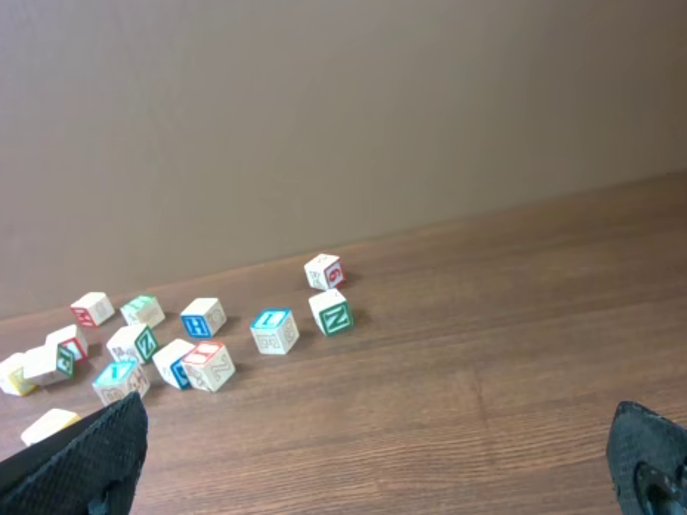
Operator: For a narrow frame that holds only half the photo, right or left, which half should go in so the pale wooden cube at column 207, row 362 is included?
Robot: left
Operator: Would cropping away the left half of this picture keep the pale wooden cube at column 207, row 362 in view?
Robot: no
